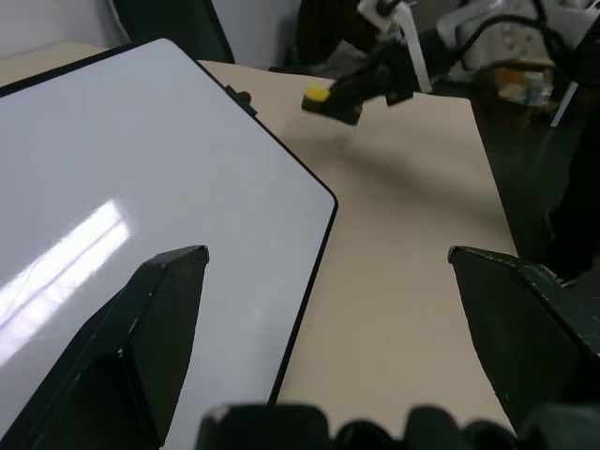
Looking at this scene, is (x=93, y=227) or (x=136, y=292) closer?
(x=136, y=292)

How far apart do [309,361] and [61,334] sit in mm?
124

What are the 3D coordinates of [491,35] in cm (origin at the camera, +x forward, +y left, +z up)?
(31.2, -16.4, 16.5)

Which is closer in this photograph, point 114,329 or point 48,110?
point 114,329

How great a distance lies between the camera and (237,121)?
28.9 cm

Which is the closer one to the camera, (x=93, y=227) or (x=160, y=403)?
(x=160, y=403)

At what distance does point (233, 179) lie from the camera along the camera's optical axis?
0.819 feet

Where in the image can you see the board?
(140, 205)

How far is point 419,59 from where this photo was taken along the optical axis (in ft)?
1.095

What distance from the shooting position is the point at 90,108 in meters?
0.196

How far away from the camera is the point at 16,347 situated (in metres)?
0.125

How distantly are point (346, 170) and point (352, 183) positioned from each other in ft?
0.079

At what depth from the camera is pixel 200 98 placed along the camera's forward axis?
270 millimetres

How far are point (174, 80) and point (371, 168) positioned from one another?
21.1cm

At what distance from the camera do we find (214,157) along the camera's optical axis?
247 millimetres

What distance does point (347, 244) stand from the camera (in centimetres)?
29.1

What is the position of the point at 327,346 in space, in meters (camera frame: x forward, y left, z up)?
(0.217, -0.016, -0.070)

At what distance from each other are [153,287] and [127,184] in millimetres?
139
